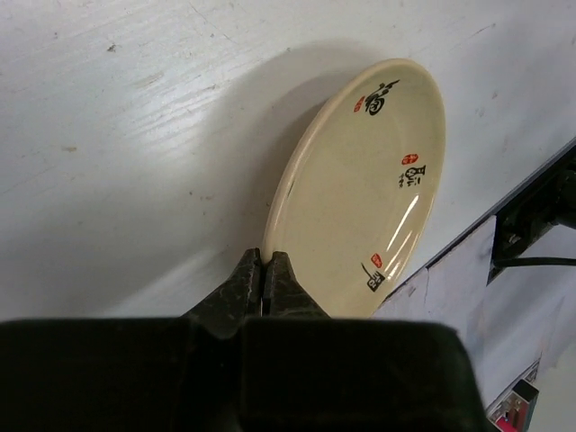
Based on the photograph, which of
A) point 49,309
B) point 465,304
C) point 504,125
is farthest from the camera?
point 465,304

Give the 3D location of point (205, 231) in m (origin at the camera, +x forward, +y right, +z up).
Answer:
(0.166, -0.035, -0.006)

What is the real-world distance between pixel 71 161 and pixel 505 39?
0.27 m

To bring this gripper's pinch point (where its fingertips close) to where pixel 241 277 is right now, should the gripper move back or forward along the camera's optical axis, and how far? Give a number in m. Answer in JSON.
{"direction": "back", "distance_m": 0.040}

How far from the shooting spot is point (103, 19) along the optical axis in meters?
0.11

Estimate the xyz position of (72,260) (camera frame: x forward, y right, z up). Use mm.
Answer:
(138, -82, -16)

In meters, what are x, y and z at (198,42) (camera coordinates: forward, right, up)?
(0.132, -0.031, 0.066)

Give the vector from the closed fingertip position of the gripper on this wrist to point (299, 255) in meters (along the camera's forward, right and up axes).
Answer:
(0.040, 0.015, -0.002)

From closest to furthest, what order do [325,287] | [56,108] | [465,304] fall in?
1. [56,108]
2. [325,287]
3. [465,304]

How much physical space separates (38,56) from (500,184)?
33.4cm

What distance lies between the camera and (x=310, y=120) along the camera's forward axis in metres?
0.17

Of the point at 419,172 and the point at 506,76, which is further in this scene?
the point at 506,76

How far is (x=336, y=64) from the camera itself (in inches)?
6.62

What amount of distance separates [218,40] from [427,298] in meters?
0.27

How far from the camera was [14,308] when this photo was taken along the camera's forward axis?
134 mm

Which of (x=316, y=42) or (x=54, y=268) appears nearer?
(x=54, y=268)

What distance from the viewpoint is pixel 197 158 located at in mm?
150

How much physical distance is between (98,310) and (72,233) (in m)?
0.04

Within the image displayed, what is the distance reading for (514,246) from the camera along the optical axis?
14.18 inches

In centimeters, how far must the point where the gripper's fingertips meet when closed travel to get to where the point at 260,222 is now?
3.6

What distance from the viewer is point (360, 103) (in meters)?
0.16

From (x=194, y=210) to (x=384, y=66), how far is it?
0.338 feet

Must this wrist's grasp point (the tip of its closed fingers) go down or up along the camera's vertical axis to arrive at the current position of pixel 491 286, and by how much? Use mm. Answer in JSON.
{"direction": "down", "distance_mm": 58}

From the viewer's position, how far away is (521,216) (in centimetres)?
34.7

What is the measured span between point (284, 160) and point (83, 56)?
0.09 meters

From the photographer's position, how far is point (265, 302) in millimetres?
92

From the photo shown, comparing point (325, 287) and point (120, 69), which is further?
point (325, 287)
